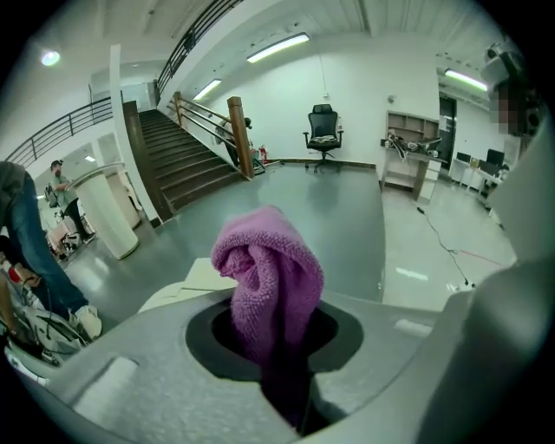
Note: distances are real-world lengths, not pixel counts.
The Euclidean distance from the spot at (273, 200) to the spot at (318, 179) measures 77.3 centimetres.
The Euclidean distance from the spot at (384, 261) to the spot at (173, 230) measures 153.9 centimetres.
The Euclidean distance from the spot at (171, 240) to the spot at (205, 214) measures 39.7 centimetres.
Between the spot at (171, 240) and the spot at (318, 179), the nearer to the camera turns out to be the spot at (171, 240).
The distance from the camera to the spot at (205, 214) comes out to 117.7 centimetres.
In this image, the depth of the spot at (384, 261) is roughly 52.2 centimetres.
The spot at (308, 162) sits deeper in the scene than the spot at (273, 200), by 130.5 centimetres.
